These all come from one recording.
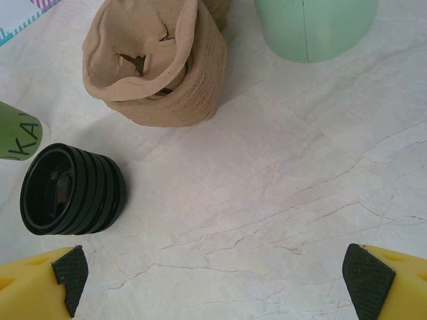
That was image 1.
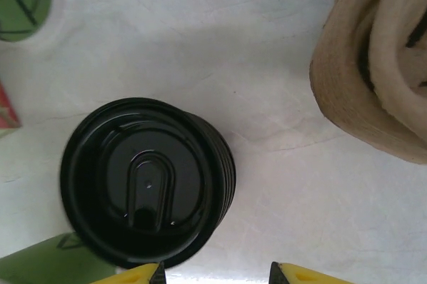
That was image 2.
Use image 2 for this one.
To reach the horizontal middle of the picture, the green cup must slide right.
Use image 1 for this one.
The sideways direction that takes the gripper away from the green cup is right.
